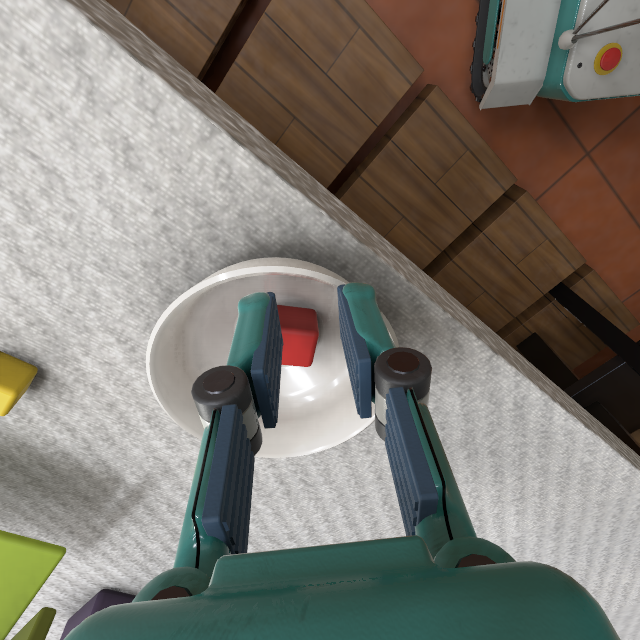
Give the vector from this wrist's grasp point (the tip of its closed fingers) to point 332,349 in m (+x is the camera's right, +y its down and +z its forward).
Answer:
(0.010, 0.011, 0.085)

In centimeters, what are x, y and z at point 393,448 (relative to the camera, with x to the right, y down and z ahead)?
(1.8, 3.1, 9.4)

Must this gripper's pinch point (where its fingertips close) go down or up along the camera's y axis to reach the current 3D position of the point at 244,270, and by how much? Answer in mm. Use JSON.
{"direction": "up", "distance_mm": 26}

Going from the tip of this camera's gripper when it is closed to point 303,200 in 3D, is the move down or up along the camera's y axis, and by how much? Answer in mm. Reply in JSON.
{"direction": "up", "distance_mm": 63}

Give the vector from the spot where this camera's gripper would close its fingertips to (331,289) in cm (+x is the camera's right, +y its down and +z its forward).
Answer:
(0.9, -2.2, 5.8)

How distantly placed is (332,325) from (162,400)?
0.310 ft

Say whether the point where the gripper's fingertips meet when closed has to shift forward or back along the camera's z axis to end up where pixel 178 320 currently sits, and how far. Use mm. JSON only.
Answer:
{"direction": "forward", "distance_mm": 43}

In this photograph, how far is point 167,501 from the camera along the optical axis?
1.022 ft

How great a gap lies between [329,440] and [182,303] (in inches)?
4.42

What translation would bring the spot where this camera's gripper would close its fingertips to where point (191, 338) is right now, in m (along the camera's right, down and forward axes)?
(-0.064, 0.003, 0.066)

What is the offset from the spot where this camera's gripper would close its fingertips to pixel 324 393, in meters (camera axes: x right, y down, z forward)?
(0.006, 0.038, 0.094)

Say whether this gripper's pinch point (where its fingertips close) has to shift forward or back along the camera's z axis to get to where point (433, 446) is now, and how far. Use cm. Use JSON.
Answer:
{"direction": "back", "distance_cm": 5.5}

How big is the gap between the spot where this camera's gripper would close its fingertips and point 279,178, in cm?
8.4

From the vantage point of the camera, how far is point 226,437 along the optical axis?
88mm

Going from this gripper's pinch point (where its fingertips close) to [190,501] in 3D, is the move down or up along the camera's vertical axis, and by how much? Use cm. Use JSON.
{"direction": "down", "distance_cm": 3.3}

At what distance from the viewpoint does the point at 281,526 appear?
13.53 inches

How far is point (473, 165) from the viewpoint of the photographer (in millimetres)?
891

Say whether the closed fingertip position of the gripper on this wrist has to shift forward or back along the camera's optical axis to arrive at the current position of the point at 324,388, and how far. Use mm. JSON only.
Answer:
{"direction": "forward", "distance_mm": 94}

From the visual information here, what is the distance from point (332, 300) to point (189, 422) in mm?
98

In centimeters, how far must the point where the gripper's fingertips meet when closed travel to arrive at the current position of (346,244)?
7.8
